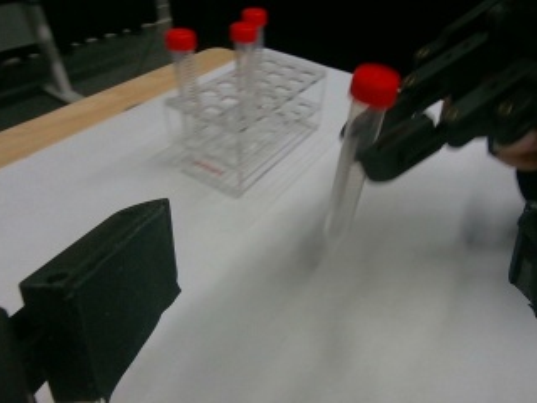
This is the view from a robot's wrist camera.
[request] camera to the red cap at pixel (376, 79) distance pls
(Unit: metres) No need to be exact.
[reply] 0.16 metres
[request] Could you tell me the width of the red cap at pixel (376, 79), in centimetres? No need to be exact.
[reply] 2 centimetres
